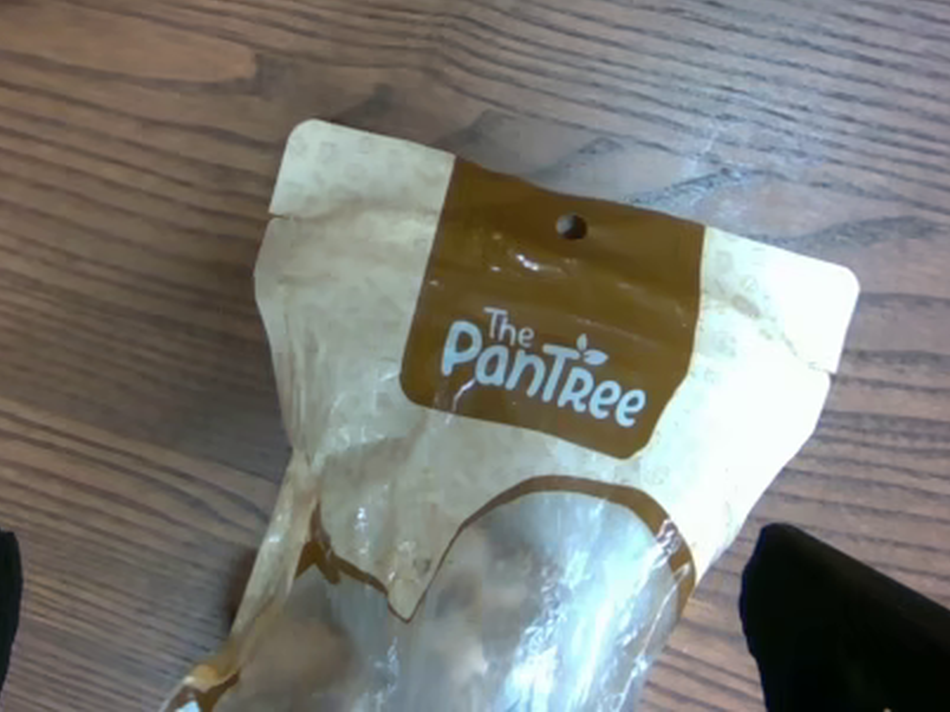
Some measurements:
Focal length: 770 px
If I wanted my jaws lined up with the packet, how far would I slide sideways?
Right: 4.4 cm
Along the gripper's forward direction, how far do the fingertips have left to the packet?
8.7 cm
